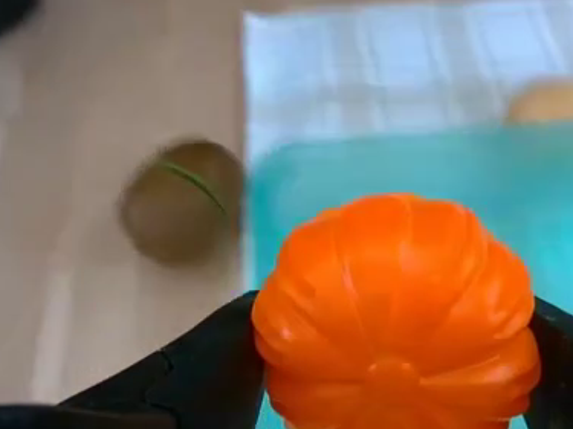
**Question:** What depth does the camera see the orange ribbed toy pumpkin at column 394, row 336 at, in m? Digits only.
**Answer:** 0.078

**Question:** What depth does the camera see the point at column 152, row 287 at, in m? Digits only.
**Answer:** 0.257

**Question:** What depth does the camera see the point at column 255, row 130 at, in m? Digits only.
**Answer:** 0.299

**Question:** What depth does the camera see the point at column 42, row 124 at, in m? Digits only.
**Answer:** 0.324

